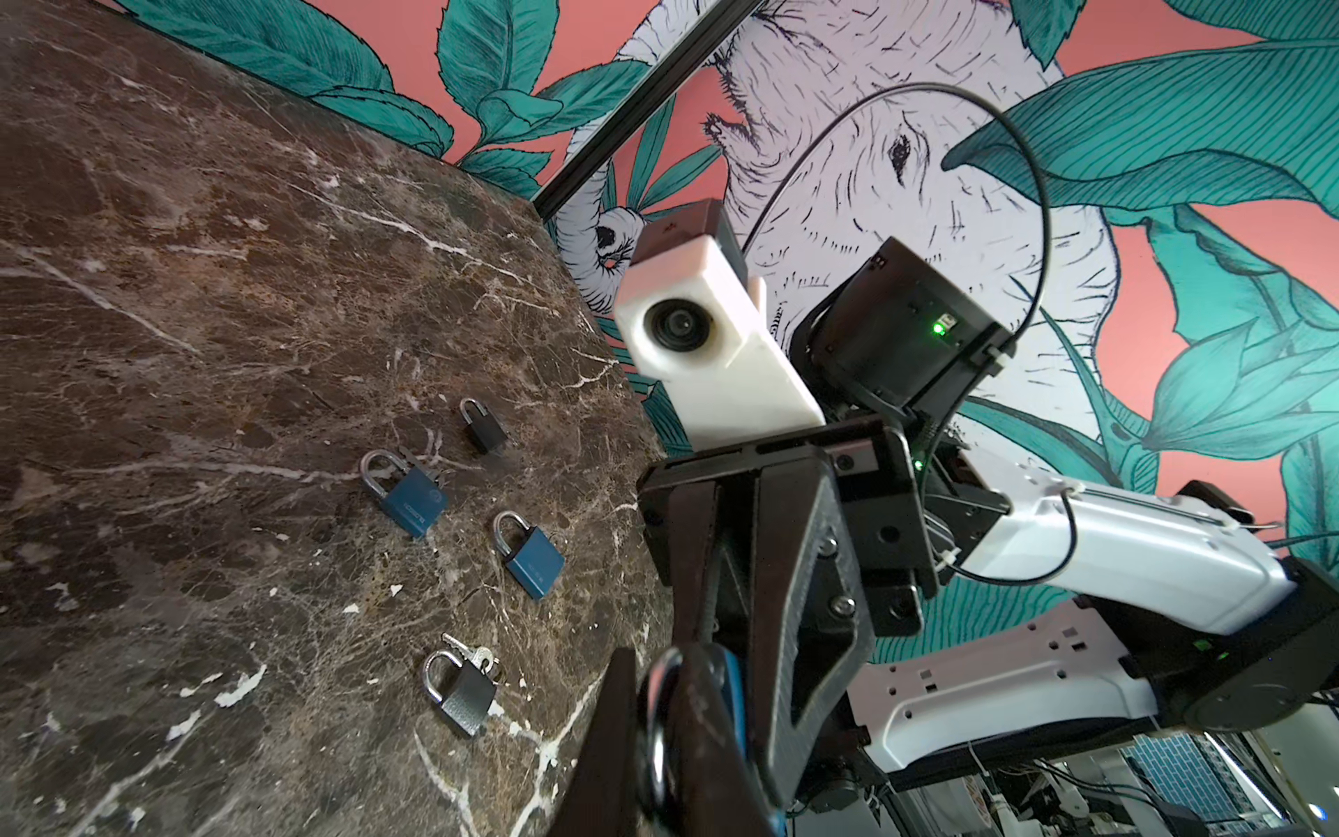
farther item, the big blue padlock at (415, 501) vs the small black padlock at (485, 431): the small black padlock
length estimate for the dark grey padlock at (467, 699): 5.1 cm
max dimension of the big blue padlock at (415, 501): 6.6 cm
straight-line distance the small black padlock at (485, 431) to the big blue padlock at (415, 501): 10.3 cm
